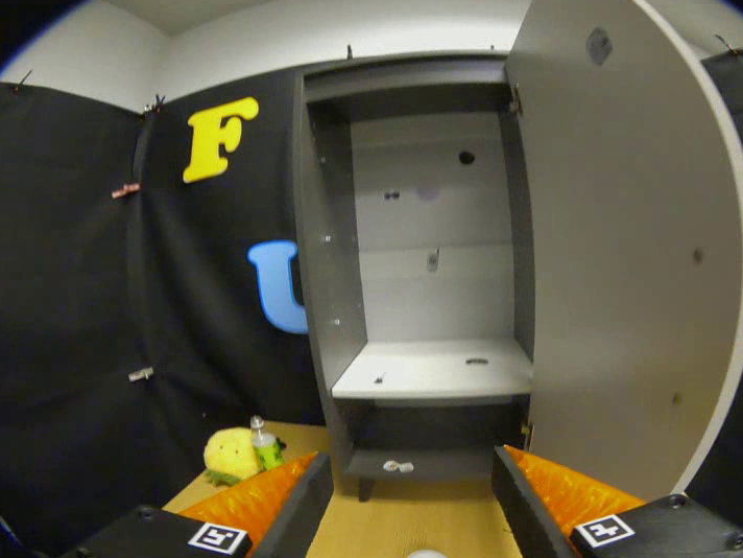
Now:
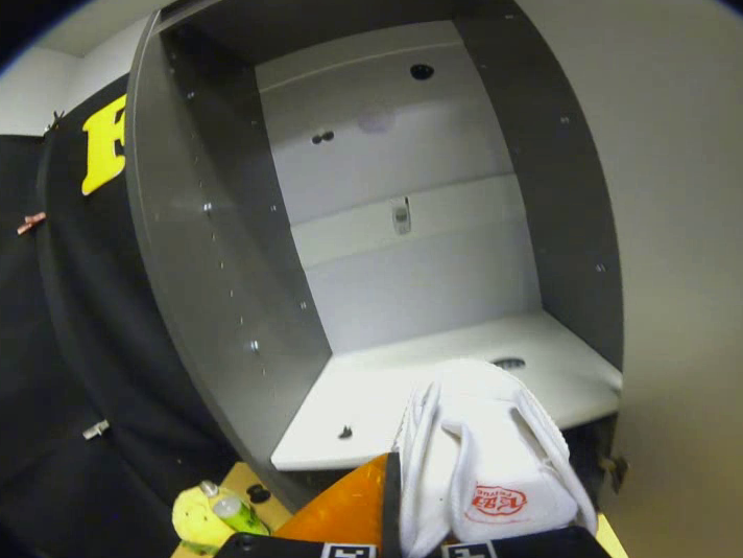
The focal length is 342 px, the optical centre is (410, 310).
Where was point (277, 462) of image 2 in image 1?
[334, 392]
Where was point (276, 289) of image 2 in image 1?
[347, 293]
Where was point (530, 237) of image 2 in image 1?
[514, 286]
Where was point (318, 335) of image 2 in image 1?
[362, 327]
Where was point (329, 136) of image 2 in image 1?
[396, 195]
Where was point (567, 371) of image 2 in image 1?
[511, 370]
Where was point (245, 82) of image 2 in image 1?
[342, 135]
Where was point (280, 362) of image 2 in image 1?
[344, 338]
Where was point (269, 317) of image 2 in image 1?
[345, 307]
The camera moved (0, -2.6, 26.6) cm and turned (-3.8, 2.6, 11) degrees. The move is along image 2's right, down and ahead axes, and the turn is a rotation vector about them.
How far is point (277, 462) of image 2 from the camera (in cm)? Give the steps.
Same point in image 1: (334, 392)
Lens distortion: too large to triangulate
Depth by eye ~ 27.6 cm
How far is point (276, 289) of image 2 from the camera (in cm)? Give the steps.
Same point in image 1: (347, 293)
Lens distortion: too large to triangulate
Depth by eye ~ 39.8 cm
